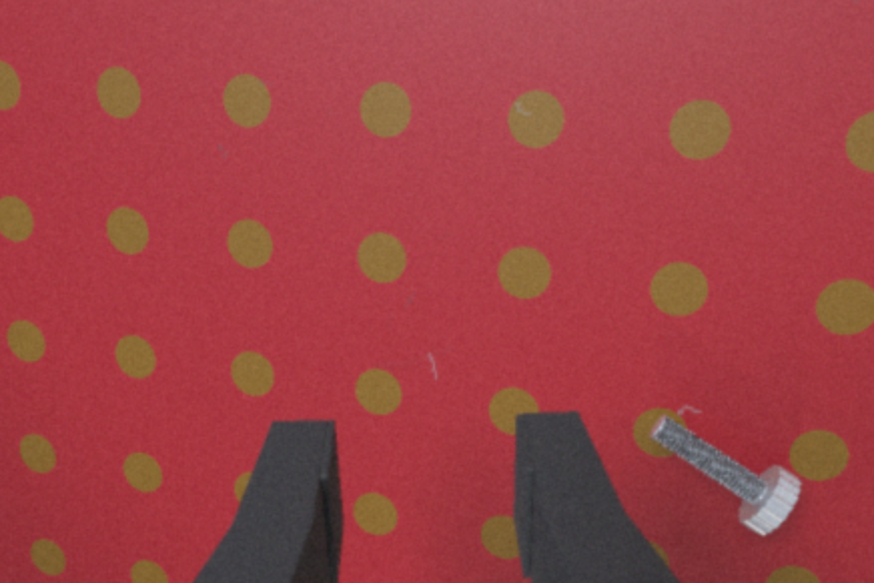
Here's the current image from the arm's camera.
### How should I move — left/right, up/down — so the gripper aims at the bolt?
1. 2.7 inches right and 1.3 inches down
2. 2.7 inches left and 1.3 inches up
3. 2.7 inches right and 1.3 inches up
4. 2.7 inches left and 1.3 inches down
1

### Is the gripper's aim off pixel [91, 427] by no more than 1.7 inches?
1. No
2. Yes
1

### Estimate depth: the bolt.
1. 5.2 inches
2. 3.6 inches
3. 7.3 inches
3

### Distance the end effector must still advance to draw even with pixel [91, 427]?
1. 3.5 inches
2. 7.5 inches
1

